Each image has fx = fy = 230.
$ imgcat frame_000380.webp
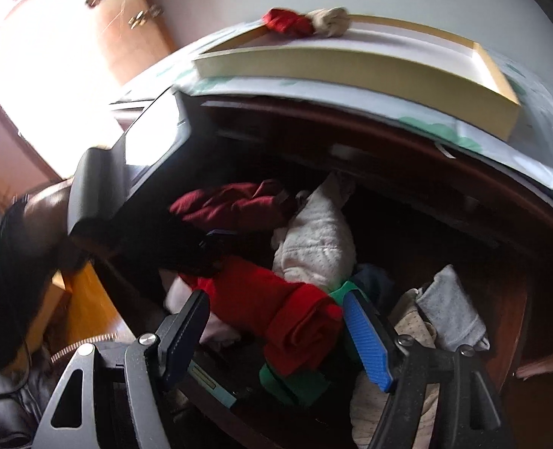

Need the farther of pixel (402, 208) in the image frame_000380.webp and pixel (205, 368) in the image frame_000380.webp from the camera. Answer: pixel (402, 208) in the image frame_000380.webp
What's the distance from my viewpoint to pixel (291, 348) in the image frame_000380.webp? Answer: approx. 14.1 cm
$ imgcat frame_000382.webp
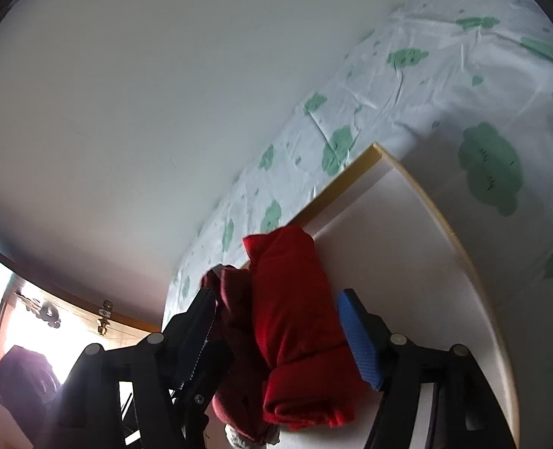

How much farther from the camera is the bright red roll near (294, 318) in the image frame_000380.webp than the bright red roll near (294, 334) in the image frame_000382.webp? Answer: 2.2 cm
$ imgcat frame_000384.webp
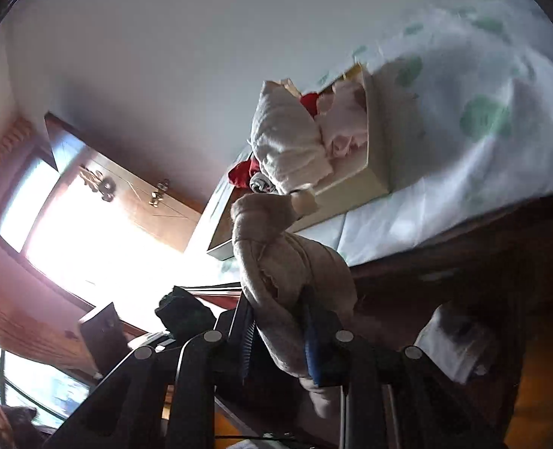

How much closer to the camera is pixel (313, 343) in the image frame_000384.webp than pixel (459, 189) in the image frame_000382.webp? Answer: 3.8 cm
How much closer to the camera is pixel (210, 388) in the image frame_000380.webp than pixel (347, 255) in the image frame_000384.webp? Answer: 4.2 cm
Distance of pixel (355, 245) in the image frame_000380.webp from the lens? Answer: approx. 23.6 cm
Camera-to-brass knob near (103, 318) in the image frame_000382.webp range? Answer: approx. 72.1 cm
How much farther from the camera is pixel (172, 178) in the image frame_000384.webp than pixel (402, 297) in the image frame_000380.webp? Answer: 91.9 cm
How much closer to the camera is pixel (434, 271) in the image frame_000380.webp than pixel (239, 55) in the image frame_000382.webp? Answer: 10.6 cm
